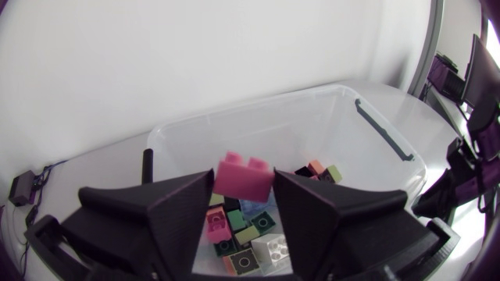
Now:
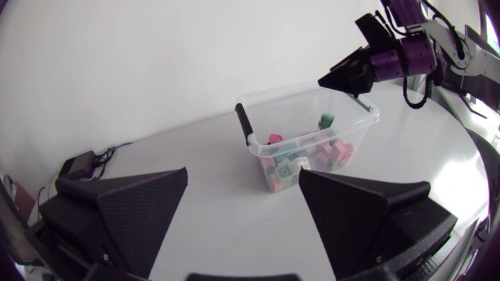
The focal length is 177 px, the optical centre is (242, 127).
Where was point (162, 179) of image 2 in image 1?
on the gripper
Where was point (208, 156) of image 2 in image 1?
hidden
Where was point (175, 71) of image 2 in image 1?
[96, 68]
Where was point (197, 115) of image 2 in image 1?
[133, 126]
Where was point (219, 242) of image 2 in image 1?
out of view
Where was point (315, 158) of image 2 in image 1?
hidden
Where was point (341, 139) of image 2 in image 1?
hidden
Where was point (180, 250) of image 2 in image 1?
out of view
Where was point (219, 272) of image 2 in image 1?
out of view
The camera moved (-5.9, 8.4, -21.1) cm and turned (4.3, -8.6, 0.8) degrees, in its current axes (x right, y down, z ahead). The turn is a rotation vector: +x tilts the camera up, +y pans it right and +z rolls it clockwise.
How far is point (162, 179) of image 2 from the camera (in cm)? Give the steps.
Same point in image 1: it moves with the camera, so can't triangulate
Depth by eye ~ 7.3 cm
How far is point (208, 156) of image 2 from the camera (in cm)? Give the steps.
Same point in image 1: hidden, so can't triangulate
Depth by eye ~ 52.4 cm
